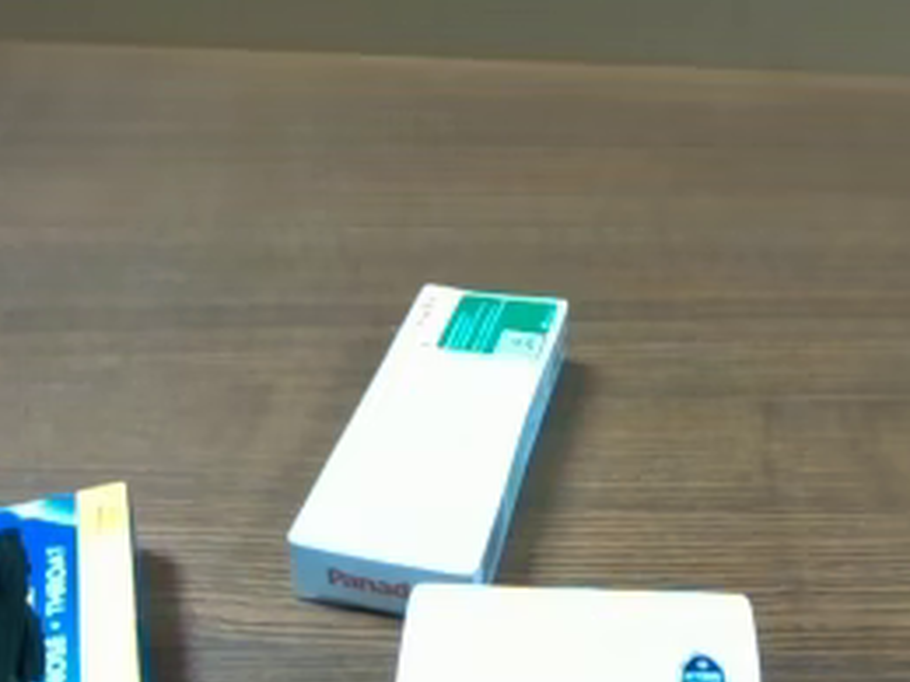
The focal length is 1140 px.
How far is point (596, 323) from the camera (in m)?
0.417
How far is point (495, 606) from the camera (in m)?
0.259
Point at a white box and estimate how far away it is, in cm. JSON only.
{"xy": [411, 505], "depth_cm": 30.0}
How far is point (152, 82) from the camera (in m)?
0.575
